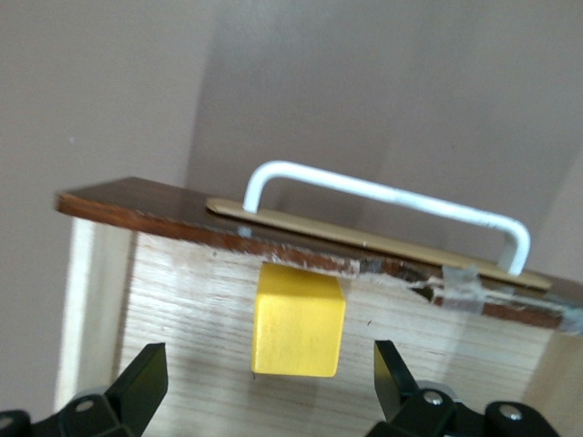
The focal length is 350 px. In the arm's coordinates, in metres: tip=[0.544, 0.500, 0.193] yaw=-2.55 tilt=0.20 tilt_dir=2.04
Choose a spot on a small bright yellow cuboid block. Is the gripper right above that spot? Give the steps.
Small bright yellow cuboid block: pixel (301, 304)
Spot straight below the gripper: (273, 319)
Offset right in the picture ≈ 0.014 m
Offset up in the picture ≈ 0.008 m
Picture right, in the arm's axes = (cos(yaw), sin(yaw)) = (cos(-2.55), sin(-2.55)) = (-0.830, -0.558)
Picture up, in the arm's axes = (-sin(yaw), cos(yaw)) = (0.558, -0.830)
Move = offset right × picture right + offset up × picture up = 0.014 × (-0.830, -0.558) + 0.008 × (0.558, -0.830) = (-0.007, -0.014) m
New position = tip + move = (0.544, 0.500) + (-0.007, -0.014) = (0.537, 0.486) m
Length of the move = √((-0.007)² + (-0.014)²) = 0.016 m
Lined up (within 0.02 m)? 0.016 < 0.02, so yes
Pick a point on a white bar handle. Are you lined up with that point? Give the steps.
White bar handle: pixel (515, 254)
Spot straight below the gripper: (273, 319)
Offset right in the picture ≈ 0.135 m
Offset up in the picture ≈ 0.027 m
Picture right, in the arm's axes = (cos(yaw), sin(yaw)) = (cos(-2.55), sin(-2.55)) = (-0.830, -0.558)
Picture up, in the arm's axes = (-sin(yaw), cos(yaw)) = (0.558, -0.830)
Move = offset right × picture right + offset up × picture up = 0.135 × (-0.830, -0.558) + 0.027 × (0.558, -0.830) = (-0.097, -0.098) m
New position = tip + move = (0.544, 0.500) + (-0.097, -0.098) = (0.447, 0.402) m
Length of the move = √((-0.097)² + (-0.098)²) = 0.138 m
Lined up (within 0.02 m)? 0.138 ≥ 0.02, so no
